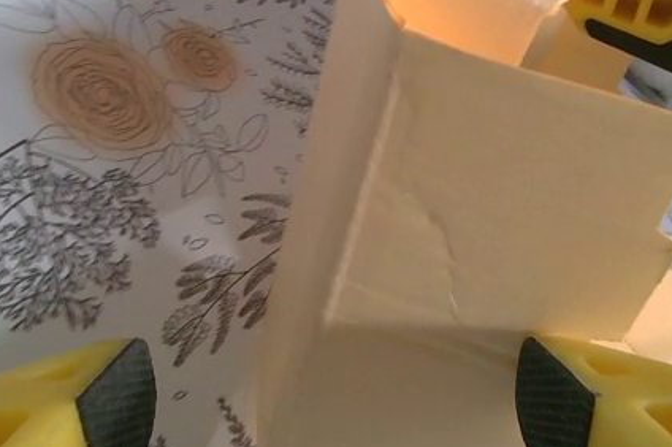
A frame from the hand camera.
- the paper box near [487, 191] less than 0.7 inches from the end effector fingertips
- Nope.
